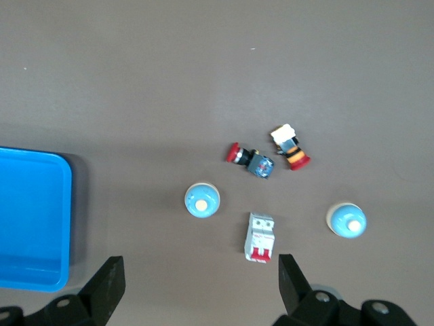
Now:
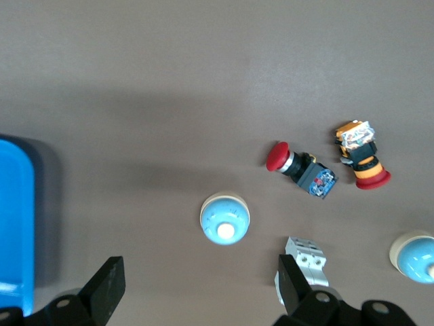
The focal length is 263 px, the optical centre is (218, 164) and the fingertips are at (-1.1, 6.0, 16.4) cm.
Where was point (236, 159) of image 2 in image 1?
[206, 157]
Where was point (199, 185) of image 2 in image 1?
[183, 177]
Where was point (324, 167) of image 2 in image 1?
[265, 157]
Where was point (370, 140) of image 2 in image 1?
[292, 136]
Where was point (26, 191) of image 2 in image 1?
[67, 188]
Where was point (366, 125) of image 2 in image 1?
[287, 126]
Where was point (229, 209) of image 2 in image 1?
[203, 190]
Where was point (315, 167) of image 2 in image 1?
[258, 157]
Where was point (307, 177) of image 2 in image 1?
[253, 164]
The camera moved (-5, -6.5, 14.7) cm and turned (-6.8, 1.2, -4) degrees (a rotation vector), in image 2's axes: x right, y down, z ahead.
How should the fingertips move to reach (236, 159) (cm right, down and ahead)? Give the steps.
Same point in image 1: (206, 157)
Lens distortion: small
With the camera's turn undone = (206, 157) rotated by (6.8, -1.2, 4) degrees = (202, 124)
Parallax in y = 124 - 159 = -35 px
Pixels from centre = 124 - 164 = -40 px
Depth = (focal length * move down - pixels from centre * move ahead) / parallax = (263 * (-6.5) - (-40) * 14.7) / (-35) = (-1709.5 - (-588)) / (-35) = -1121.5 / (-35) = 32.0 cm
Right of the camera = (x - centre x) * depth / focal length = (236 - 218) * 32.0 / 263 = 2.2 cm
Down from the camera = (y - centre y) * depth / focal length = (159 - 164) * 32.0 / 263 = -0.6 cm
Offset = (right, down, depth) - fingertips = (2.2, -0.6, 32.0) - (-1.1, 6.0, 16.4) = (3.3, -6.6, 15.6) cm
If I closed now, would that point be between the fingertips? no
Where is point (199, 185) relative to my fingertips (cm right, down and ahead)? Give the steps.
Same point in image 1: (183, 177)
Lens distortion: small
With the camera's turn undone = (183, 177) rotated by (6.8, -1.2, 4) degrees = (178, 143)
Parallax in y = 143 - 185 = -42 px
Pixels from centre = 143 - 164 = -21 px
Depth = (focal length * move down - pixels from centre * move ahead) / parallax = (263 * (-6.5) - (-21) * 14.7) / (-42) = (-1709.5 - (-308.7)) / (-42) = -1400.8 / (-42) = 33.4 cm
Right of the camera = (x - centre x) * depth / focal length = (199 - 218) * 33.4 / 263 = -2.4 cm
Down from the camera = (y - centre y) * depth / focal length = (185 - 164) * 33.4 / 263 = 2.7 cm
Offset = (right, down, depth) - fingertips = (-2.4, 2.7, 33.4) - (-1.1, 6.0, 16.4) = (-1.3, -3.3, 17.0) cm
If I closed now, would that point be between the fingertips? no
